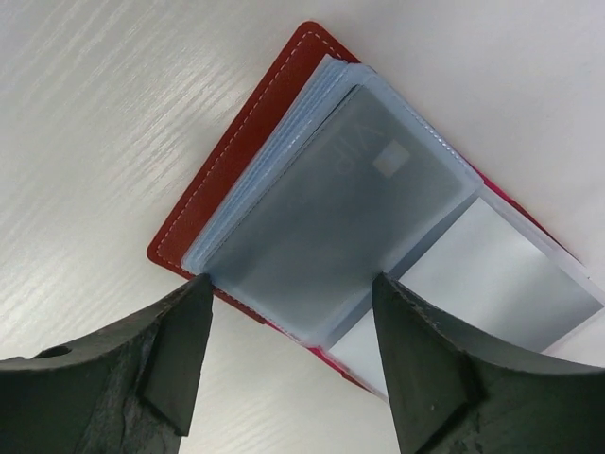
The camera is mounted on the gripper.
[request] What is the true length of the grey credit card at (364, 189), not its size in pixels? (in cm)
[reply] 8.7
